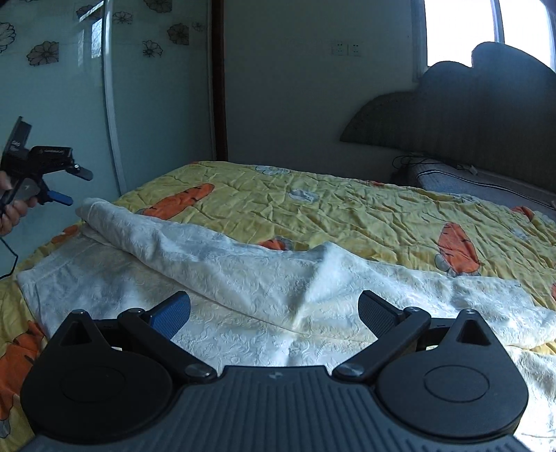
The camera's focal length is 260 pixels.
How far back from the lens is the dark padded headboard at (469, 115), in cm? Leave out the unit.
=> 97.4
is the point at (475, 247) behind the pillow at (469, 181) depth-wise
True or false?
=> false
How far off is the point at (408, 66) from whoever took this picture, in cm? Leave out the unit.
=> 102.7
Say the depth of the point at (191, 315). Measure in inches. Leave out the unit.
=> 11.1
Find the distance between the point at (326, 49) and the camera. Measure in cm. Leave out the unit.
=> 113.3
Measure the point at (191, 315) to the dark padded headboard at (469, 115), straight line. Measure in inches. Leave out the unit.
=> 58.8
